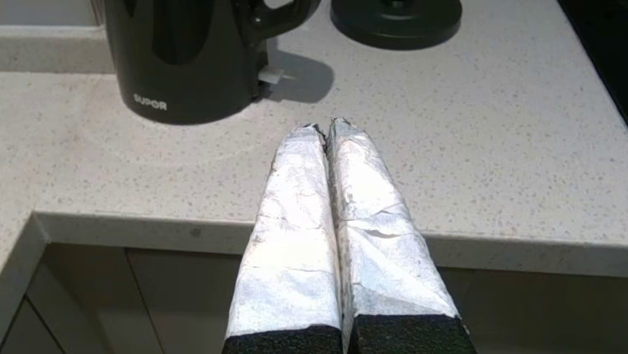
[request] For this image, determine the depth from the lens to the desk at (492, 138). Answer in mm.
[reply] 473 mm
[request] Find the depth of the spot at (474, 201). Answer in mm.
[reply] 425 mm
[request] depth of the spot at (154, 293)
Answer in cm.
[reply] 49.4 cm
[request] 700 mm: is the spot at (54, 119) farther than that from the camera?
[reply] Nope
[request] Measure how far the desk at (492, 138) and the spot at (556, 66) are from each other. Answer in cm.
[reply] 13.6 cm
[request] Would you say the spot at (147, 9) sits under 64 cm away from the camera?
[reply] Yep
